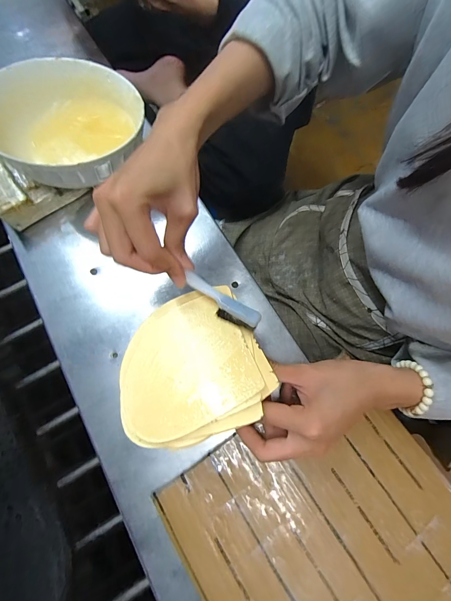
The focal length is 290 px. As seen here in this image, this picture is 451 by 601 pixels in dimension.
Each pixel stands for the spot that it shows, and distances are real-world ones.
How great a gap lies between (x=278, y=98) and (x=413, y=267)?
0.710ft

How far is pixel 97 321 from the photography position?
344 millimetres

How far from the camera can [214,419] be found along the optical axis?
23.6cm

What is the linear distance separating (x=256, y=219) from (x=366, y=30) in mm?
335

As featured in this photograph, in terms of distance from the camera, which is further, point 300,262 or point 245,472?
point 300,262

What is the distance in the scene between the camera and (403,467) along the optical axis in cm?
27.8

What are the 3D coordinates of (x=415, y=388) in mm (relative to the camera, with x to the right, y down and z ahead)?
(175, 80, 253)

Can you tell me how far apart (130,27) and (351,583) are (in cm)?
102.6

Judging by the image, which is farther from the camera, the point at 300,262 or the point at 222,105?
the point at 300,262

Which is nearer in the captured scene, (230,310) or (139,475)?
(230,310)

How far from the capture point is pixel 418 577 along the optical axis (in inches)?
9.87

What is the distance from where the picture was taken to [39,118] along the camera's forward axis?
0.367 metres

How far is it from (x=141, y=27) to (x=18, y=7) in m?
0.242

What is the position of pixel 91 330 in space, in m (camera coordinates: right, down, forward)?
(-0.151, 0.033, 0.342)

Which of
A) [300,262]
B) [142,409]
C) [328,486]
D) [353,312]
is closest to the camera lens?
[142,409]

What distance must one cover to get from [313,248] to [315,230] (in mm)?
35

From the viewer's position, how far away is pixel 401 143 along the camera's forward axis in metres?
0.225

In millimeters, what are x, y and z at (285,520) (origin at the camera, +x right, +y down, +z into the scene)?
(58, 203, 269)

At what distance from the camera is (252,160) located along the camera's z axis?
49.4 centimetres

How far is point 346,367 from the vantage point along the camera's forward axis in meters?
0.255

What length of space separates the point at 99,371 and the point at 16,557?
0.193 m

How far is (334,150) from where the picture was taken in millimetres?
1333

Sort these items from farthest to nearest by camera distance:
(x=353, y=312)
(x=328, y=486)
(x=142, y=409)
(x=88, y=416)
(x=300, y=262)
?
(x=300, y=262), (x=353, y=312), (x=88, y=416), (x=328, y=486), (x=142, y=409)
